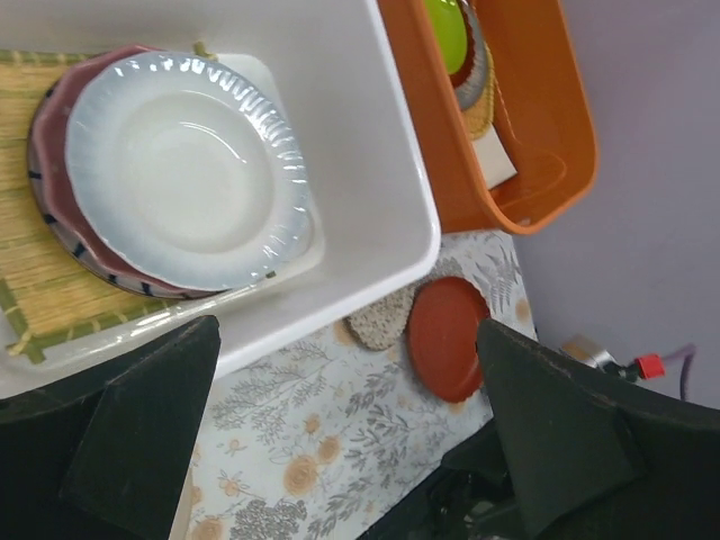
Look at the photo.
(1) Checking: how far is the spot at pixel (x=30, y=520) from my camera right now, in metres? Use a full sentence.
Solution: Measured from the camera, the spot at pixel (x=30, y=520) is 0.066 m away.
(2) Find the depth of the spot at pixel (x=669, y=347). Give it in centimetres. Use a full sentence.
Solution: The estimated depth of the spot at pixel (x=669, y=347) from the camera is 65.9 cm.
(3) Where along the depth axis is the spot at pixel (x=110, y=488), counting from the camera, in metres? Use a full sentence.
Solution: Along the camera's viewing axis, the spot at pixel (x=110, y=488) is 0.083 m out.
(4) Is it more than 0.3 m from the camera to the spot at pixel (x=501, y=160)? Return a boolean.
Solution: true
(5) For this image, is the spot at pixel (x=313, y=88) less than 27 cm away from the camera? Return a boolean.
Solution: false
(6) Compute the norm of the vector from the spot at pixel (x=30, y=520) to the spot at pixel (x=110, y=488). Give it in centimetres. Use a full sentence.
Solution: As the crow flies, the spot at pixel (x=30, y=520) to the spot at pixel (x=110, y=488) is 1.8 cm.
